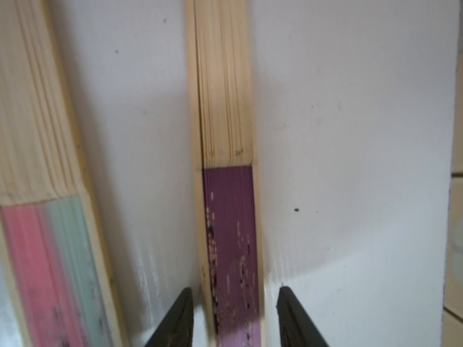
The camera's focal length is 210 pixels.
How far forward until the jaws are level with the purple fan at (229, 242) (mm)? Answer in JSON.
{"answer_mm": 7}

